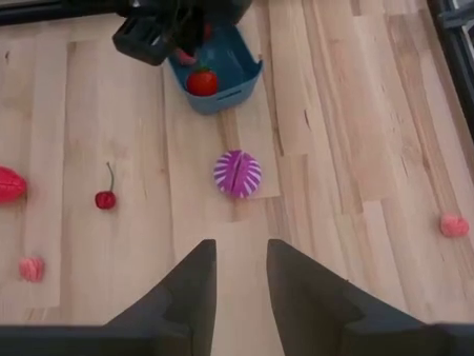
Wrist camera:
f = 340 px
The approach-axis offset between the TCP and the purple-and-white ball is 0.279 metres.
